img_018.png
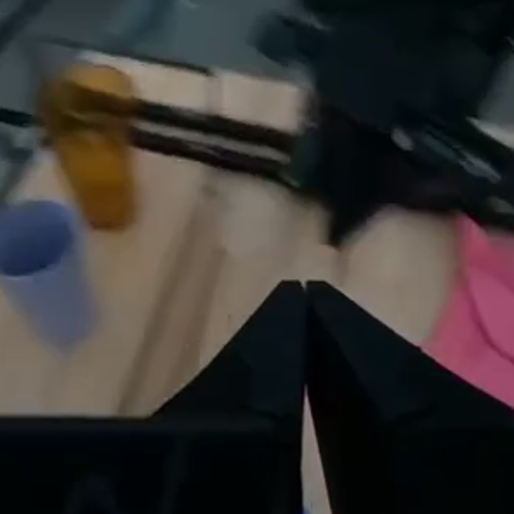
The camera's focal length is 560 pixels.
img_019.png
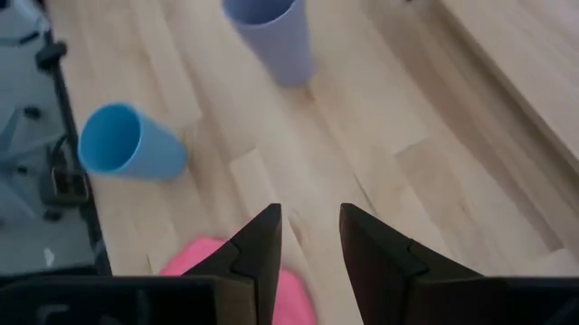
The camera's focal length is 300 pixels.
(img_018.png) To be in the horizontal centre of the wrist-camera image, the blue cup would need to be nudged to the right.
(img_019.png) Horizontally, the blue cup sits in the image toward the left.
